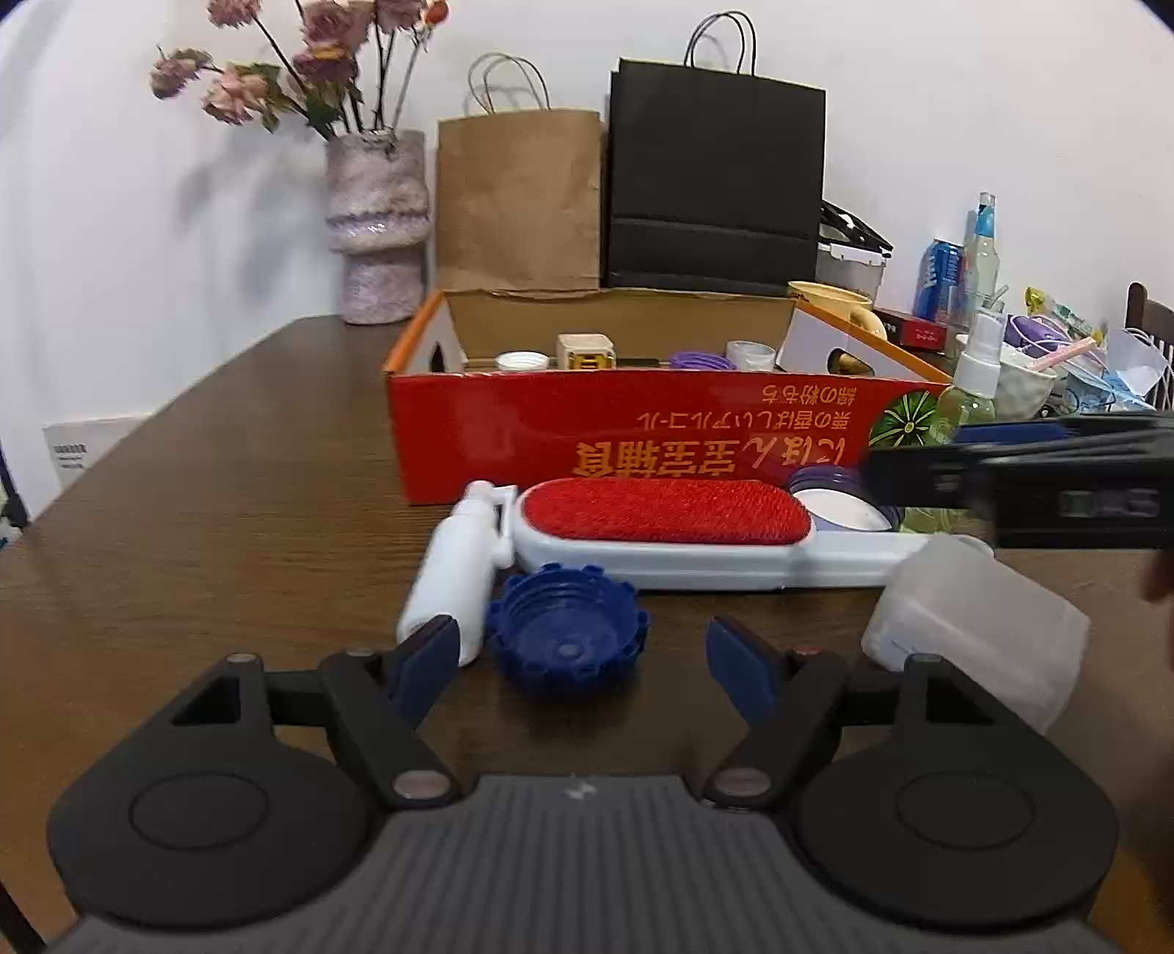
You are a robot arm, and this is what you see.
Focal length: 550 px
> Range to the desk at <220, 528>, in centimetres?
24.8 centimetres.
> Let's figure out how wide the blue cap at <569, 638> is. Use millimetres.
53 millimetres.
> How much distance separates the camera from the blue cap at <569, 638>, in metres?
0.178 metres.
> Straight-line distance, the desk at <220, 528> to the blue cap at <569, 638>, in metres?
0.205 metres.
